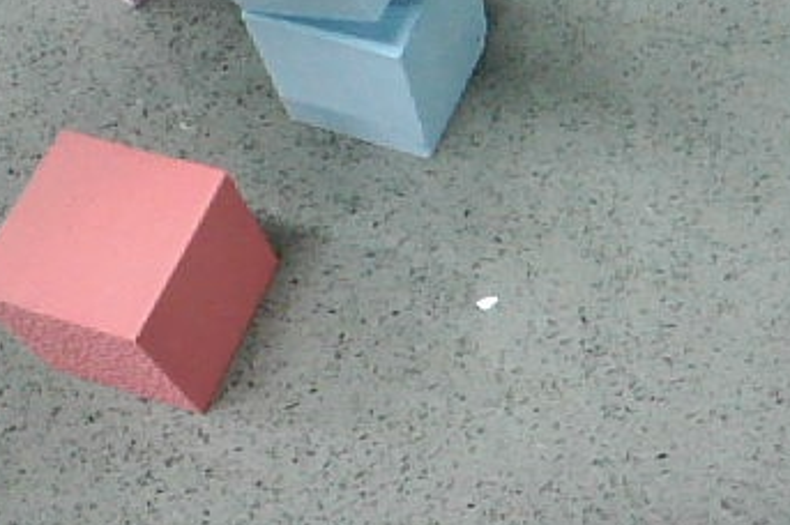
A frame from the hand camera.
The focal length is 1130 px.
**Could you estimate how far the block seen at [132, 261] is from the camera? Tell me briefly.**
About 34.4 centimeters from the camera.

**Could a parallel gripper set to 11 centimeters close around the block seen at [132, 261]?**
Yep

